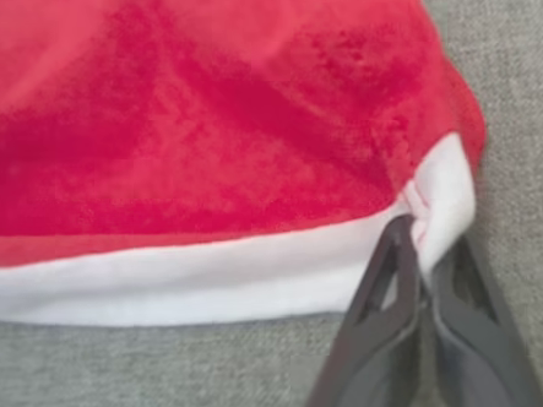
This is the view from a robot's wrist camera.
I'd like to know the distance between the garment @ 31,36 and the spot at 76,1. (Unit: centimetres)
1.1 cm

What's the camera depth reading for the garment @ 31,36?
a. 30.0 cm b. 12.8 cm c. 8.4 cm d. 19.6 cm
b. 12.8 cm

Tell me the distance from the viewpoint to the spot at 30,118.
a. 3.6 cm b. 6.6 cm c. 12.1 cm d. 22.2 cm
c. 12.1 cm

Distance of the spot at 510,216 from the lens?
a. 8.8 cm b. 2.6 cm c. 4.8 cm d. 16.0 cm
a. 8.8 cm

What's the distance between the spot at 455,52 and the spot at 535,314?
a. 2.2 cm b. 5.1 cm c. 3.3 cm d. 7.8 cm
b. 5.1 cm

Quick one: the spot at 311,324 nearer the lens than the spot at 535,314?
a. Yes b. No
b. No

